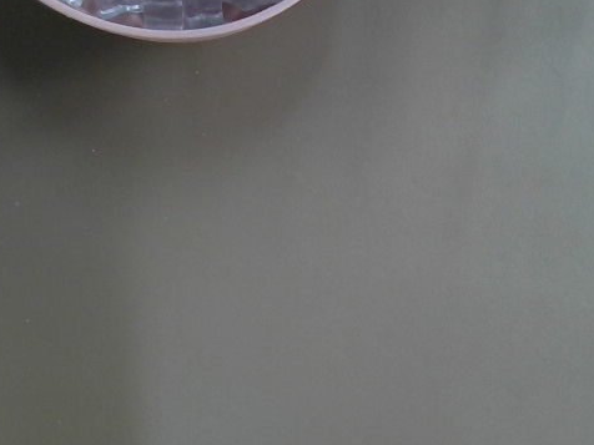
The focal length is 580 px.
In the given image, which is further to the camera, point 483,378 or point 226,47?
point 483,378

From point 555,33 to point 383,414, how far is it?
0.850ft

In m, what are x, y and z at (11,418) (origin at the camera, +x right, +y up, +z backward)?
(-0.169, -0.116, -0.332)

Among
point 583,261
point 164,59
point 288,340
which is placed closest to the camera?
point 164,59

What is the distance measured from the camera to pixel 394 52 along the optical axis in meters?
0.350

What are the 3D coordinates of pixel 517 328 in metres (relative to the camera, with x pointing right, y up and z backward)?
(0.139, -0.067, -0.374)

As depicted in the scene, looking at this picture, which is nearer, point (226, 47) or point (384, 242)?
point (226, 47)

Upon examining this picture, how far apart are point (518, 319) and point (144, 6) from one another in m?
0.288

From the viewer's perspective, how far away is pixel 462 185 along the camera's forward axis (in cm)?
36.2

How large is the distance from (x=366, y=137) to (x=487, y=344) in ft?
0.498

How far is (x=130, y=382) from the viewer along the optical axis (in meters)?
0.341

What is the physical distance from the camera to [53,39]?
32.2 centimetres

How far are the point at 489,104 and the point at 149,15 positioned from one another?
20.9 centimetres

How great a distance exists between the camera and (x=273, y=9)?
0.246 metres

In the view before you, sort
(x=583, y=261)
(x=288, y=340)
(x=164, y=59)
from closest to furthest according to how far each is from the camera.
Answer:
(x=164, y=59), (x=288, y=340), (x=583, y=261)

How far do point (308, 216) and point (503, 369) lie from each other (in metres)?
0.160

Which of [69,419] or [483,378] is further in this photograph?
[483,378]

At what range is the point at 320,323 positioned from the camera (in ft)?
1.165

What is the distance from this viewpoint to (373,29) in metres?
0.347

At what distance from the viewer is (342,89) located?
0.347 meters

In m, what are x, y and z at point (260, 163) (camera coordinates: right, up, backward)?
(-0.022, 0.035, -0.343)

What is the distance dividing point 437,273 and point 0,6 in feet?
0.986

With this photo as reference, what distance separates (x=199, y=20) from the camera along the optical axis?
278 mm
